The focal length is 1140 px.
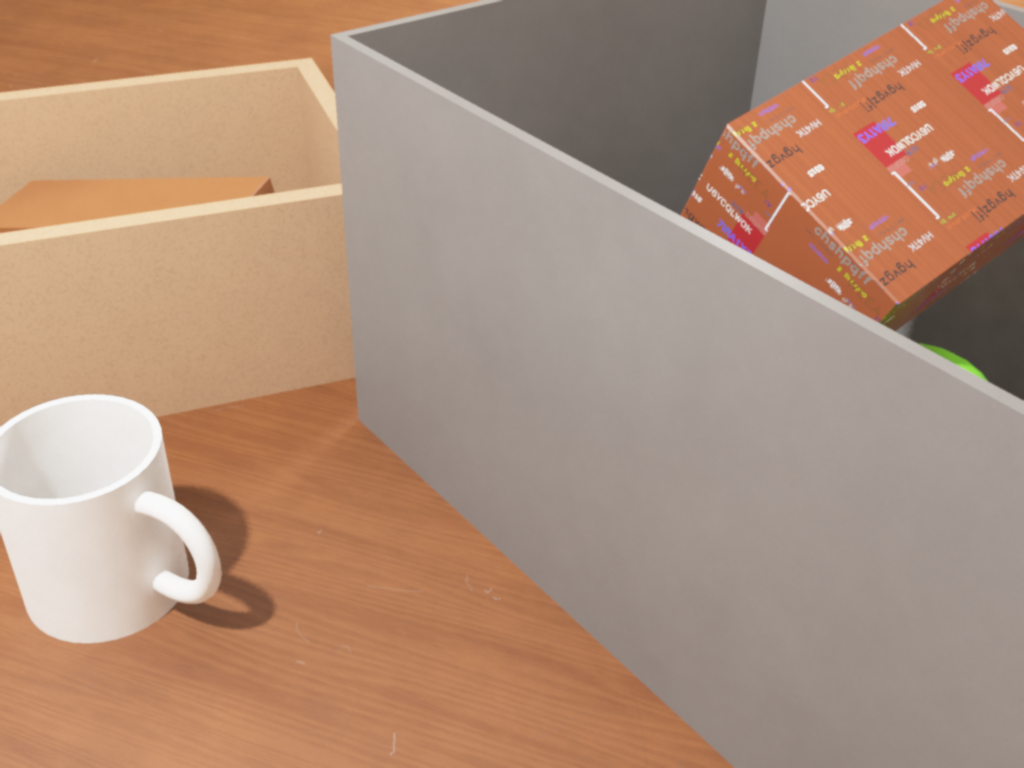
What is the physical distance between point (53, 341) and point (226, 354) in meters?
0.090

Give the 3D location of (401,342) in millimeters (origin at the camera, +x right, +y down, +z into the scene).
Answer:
(-55, -21, 569)

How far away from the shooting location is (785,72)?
692 mm

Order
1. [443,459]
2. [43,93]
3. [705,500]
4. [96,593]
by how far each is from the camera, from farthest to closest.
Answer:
[43,93] > [443,459] > [96,593] > [705,500]

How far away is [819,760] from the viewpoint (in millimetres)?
420

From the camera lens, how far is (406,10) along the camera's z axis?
1.213 m

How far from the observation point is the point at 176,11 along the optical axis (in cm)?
119.4

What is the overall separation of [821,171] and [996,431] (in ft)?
0.561

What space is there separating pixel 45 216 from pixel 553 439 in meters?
0.366

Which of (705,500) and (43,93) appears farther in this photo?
(43,93)

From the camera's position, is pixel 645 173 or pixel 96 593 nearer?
pixel 96 593

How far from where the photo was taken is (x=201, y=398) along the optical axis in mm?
648

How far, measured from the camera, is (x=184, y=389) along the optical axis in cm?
64.0

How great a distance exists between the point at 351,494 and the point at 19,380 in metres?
0.185

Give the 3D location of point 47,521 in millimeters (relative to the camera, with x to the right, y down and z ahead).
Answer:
(-190, 56, 468)

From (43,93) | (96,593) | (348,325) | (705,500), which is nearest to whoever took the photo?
(705,500)

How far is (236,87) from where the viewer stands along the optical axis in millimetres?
746

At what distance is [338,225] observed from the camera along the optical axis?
24.30 inches

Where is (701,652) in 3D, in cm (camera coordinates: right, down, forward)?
(7.5, 10.7, 45.6)

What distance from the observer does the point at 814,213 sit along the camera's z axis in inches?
17.23

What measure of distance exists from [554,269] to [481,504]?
162mm

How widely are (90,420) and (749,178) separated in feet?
1.026
